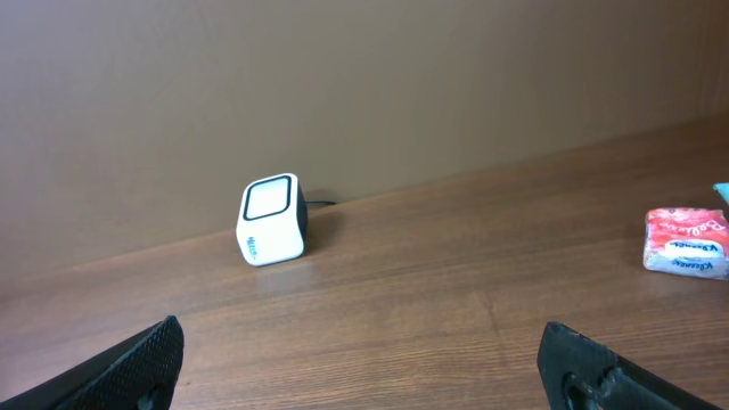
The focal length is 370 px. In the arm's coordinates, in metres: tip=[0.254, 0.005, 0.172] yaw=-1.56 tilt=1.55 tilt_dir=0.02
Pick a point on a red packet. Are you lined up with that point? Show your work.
Red packet: pixel (687, 242)
Where the gripper would land if it went straight down: below the picture
Gap right in the picture ≈ 0.250 m
Gap up in the picture ≈ 0.208 m
Picture right, in the arm's axes = (cos(yaw), sin(yaw)) = (cos(-1.56), sin(-1.56)) = (0.011, -1.000)
Picture up, in the arm's axes = (-sin(yaw), cos(yaw)) = (1.000, 0.011)
Move = gap right × picture right + gap up × picture up = 0.250 × (0.011, -1.000) + 0.208 × (1.000, 0.011) = (0.211, -0.248) m
New position = tip + move = (0.254, 0.005) + (0.211, -0.248) = (0.465, -0.243) m
Distance to move = √(0.211² + (-0.248)²) = 0.326 m
Lined up (within 0.02 m)? 0.326 ≥ 0.02, so no
